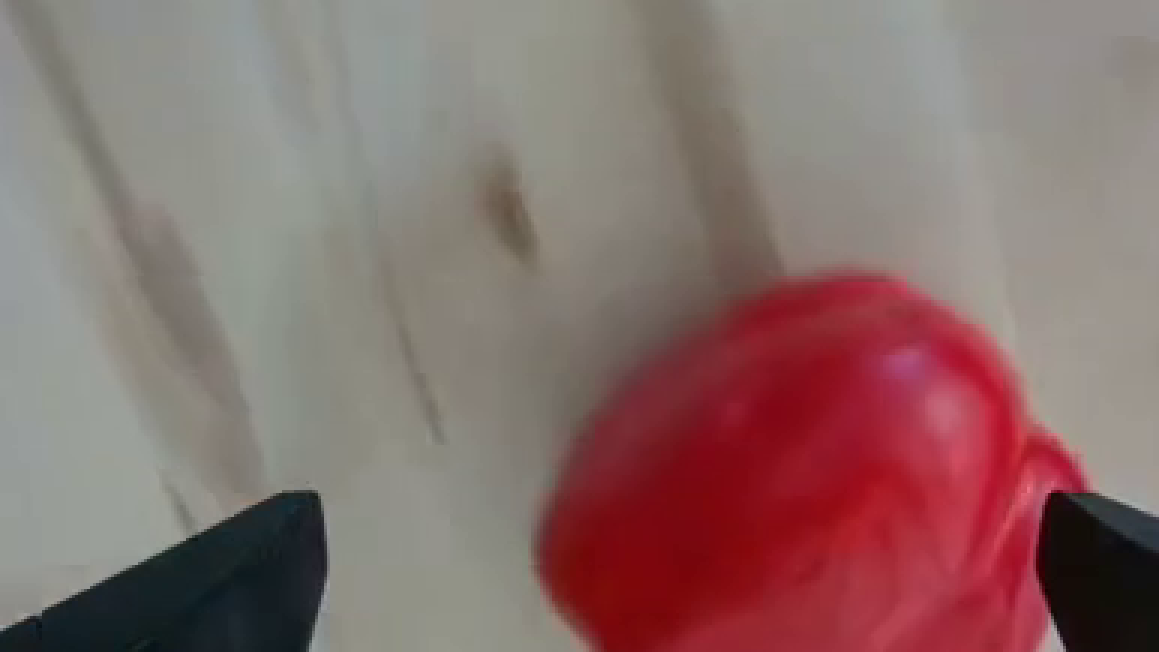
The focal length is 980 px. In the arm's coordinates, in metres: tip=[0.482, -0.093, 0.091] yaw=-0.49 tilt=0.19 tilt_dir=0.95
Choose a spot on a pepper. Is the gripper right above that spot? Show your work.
Pepper: at (809, 533)
Where the gripper would land: (661, 420)
Error right in the image ≈ 0.023 m
Error up in the image ≈ -0.014 m
Image right, in the arm's axes = (cos(yaw), sin(yaw)) = (cos(-0.49), sin(-0.49)) = (0.882, -0.471)
Image up, in the arm's axes = (-sin(yaw), cos(yaw)) = (0.471, 0.882)
Move = error right * image right + error up * image up = 0.023 * (0.882, -0.471) + (-0.014) * (0.471, 0.882) = (0.014, -0.023) m
Goal = tip + move = (0.482, -0.093) + (0.014, -0.023) = (0.496, -0.116) m
Distance to move = sqrt(0.014^2 + (-0.023)^2) = 0.027 m
Lined up (within 0.02 m)? 0.027 >= 0.02, so no
